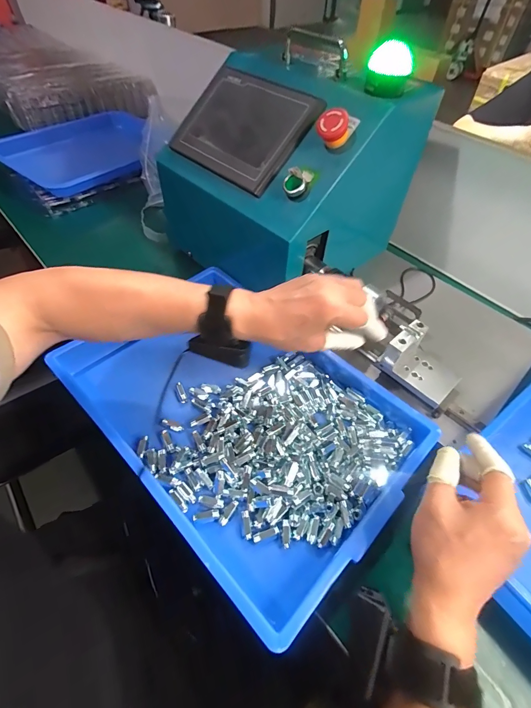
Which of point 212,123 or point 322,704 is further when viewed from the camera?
point 212,123

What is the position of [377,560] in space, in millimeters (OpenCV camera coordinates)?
(121, 223, 378)

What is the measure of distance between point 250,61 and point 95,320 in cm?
46.6

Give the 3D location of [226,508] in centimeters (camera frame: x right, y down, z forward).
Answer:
(-4.3, 17.0, 38.4)

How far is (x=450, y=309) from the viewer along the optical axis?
1.880ft

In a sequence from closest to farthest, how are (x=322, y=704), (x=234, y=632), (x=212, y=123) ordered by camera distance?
(x=322, y=704) → (x=234, y=632) → (x=212, y=123)

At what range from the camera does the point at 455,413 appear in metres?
0.440

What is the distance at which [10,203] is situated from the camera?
860 mm

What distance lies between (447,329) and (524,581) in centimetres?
33.3

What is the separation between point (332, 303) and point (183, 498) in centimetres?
26.6

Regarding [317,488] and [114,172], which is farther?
[114,172]

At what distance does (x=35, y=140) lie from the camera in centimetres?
86.7

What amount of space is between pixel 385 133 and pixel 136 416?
0.571 m

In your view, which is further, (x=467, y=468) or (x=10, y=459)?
(x=10, y=459)

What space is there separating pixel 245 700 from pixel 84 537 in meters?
0.299

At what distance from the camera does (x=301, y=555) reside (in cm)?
36.5

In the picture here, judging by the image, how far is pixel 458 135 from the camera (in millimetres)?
543

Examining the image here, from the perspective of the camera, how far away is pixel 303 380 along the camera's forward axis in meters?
0.491

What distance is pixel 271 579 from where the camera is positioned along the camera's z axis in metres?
0.353

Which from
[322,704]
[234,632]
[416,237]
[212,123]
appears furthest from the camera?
[416,237]

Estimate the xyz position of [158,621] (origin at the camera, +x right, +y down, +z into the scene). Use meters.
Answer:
(-0.145, 0.362, 0.475)

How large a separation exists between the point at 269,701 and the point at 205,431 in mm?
311

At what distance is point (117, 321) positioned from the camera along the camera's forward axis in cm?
36.0
